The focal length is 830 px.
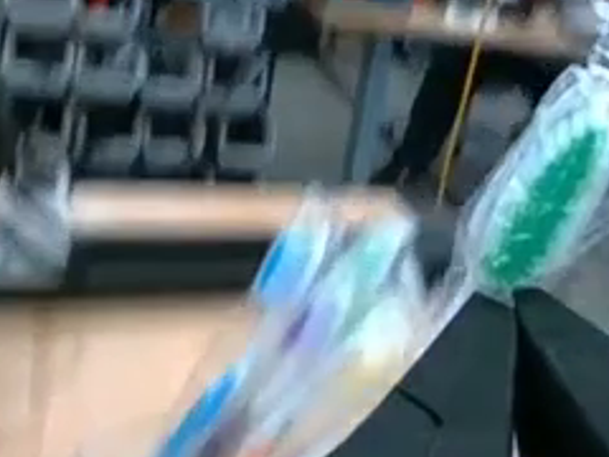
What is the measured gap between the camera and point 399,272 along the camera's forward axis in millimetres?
298

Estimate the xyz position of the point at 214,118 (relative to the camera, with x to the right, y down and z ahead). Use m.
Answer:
(-0.231, -0.296, 2.236)

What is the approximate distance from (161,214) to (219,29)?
1.541 meters

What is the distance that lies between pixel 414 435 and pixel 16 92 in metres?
2.175

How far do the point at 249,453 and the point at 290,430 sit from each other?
18mm

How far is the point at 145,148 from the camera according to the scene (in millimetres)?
2225

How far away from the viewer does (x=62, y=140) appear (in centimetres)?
216.8

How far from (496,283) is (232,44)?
83.50 inches

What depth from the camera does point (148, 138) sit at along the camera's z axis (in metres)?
2.217

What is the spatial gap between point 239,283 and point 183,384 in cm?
11.1

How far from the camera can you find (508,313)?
9.4cm

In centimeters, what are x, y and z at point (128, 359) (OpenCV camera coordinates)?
(-10.5, 7.9, 52.9)

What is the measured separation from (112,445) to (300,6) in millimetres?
1879

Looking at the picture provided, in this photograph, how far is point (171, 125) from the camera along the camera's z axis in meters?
2.215

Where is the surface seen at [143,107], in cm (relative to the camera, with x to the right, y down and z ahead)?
(-40.4, -31.2, 217.7)

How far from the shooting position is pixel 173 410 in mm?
489

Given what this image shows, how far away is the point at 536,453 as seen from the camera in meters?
0.086

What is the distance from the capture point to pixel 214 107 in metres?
2.222
